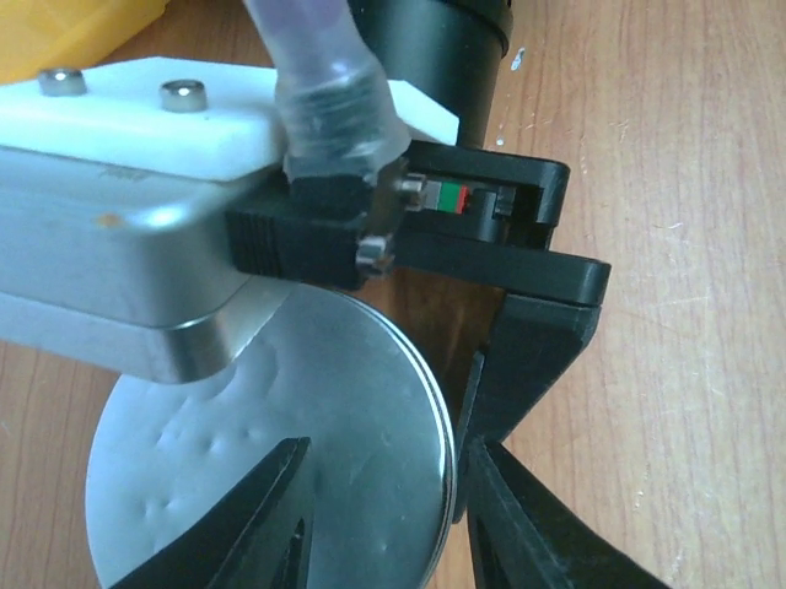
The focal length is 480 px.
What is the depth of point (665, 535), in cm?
14.5
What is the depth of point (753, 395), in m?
0.148
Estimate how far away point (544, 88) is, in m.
0.180
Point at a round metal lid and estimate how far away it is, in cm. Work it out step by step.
Pixel: (332, 374)
Endpoints: (96, 434), (451, 439)
Span in the image = √((451 − 96)² + (439 − 434)²) = 355 px
True span ≈ 8.5 cm
Distance = focal length × true span / span in the image = 480 × 8.5 / 355 = 11.5 cm
